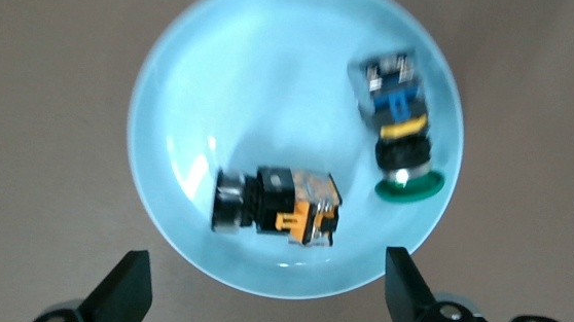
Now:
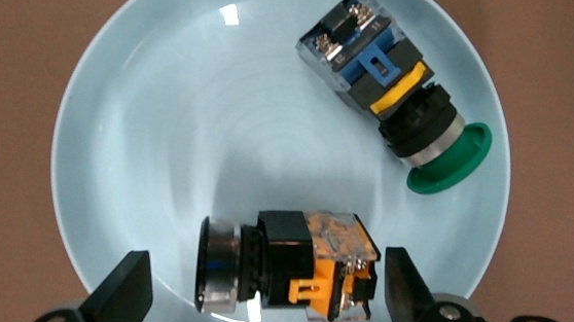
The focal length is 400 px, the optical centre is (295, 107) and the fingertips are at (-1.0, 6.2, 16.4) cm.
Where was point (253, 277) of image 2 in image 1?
[251, 210]
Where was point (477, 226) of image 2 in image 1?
[405, 236]
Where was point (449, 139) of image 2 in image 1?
[416, 173]
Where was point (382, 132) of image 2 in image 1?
[376, 147]
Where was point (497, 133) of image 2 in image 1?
[448, 184]
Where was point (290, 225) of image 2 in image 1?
[280, 177]
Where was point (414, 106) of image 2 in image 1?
[406, 142]
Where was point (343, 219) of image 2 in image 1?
[320, 177]
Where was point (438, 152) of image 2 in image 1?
[405, 178]
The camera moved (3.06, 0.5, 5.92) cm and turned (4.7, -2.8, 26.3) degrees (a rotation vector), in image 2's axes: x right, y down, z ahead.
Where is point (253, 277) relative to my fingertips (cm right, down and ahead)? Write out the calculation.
In image 1: (251, 210)
Lens distortion: small
Corrected for the turn = (251, 210) rotated by (-4.7, 2.8, -26.3) degrees = (328, 249)
Shift in x = 328 - 253 = 75 px
Pixels from centre = 328 - 295 = 33 px
Depth = (focal length * move right - pixels from centre * move ahead) / shift = (400 * 3.06 - 33 * 5.92) / 75 = (1224 - 195.36) / 75 = 1028.64 / 75 = 13.7 cm
Right of the camera = (x - centre x) * depth / focal length = (253 - 295) * 13.7 / 400 = -1.4 cm
Down from the camera = (y - centre y) * depth / focal length = (277 - 107) * 13.7 / 400 = 5.8 cm
From the fingertips = (right, down, depth) - fingertips = (-1.4, 5.8, 13.7) - (-1.0, 6.2, 16.4) = (-0.4, -0.4, -2.7) cm
If I closed now, would that point be between the fingertips? maybe
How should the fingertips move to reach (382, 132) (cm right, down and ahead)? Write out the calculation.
In image 1: (376, 147)
Lens distortion: small
Corrected for the turn = (376, 147) rotated by (-4.7, 2.8, -26.3) degrees = (414, 134)
Shift in x = 414 - 382 = 32 px
Pixels from centre = 414 - 295 = 119 px
Depth = (focal length * move right - pixels from centre * move ahead) / shift = (400 * 3.06 - 119 * 5.92) / 32 = (1224 - 704.48) / 32 = 519.52 / 32 = 16.2 cm
Right of the camera = (x - centre x) * depth / focal length = (382 - 295) * 16.2 / 400 = 3.5 cm
Down from the camera = (y - centre y) * depth / focal length = (132 - 107) * 16.2 / 400 = 1.0 cm
From the fingertips = (right, down, depth) - fingertips = (3.5, 1.0, 16.2) - (-1.0, 6.2, 16.4) = (4.5, -5.2, -0.2) cm
If I closed now, would that point be between the fingertips? no
